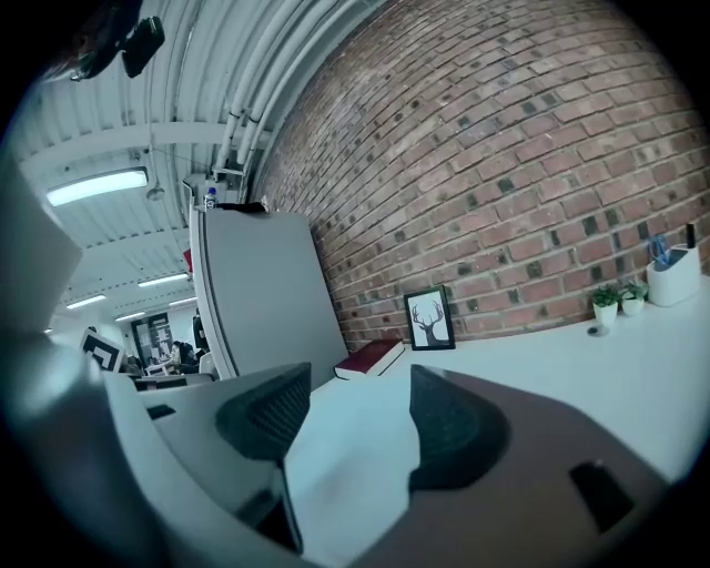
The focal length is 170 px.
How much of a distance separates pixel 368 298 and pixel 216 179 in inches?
81.95

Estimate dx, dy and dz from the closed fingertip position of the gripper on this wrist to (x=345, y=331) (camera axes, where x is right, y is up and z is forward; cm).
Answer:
(-6.0, -21.5, 81.8)

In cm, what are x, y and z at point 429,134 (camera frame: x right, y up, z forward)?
(24.0, 49.4, 42.3)

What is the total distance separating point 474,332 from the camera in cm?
46.2

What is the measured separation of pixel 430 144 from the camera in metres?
0.432

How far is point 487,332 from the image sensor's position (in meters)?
0.432

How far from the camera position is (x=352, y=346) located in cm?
90.7

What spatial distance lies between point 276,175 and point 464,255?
1.547 metres

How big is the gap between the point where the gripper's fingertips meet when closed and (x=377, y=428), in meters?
0.271

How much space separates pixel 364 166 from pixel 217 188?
193.4cm

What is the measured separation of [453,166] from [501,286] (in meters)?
0.382

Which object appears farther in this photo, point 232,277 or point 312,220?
point 312,220

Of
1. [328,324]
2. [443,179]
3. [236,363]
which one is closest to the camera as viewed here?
[443,179]

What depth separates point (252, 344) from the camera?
21.44 inches

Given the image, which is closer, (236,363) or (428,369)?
(428,369)

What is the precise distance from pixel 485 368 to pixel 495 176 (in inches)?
19.80

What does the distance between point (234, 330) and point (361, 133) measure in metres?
0.952

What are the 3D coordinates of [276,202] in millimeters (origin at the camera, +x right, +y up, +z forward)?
(-695, 701, 1286)

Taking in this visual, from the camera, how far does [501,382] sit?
0.251 metres

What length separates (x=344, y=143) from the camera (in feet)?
2.202

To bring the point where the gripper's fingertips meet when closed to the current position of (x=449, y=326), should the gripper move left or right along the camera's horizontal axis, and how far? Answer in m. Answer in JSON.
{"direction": "right", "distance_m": 0.295}

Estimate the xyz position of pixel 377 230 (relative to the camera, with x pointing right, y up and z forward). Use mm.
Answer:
(81, 214, 650)

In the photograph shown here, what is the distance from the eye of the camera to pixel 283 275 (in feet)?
2.305

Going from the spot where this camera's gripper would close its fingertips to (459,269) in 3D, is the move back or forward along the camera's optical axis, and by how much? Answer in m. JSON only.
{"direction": "forward", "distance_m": 0.361}

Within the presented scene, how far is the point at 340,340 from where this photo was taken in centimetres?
81.6

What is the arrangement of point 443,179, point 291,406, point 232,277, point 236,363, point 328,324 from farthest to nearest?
point 328,324 → point 232,277 → point 236,363 → point 443,179 → point 291,406
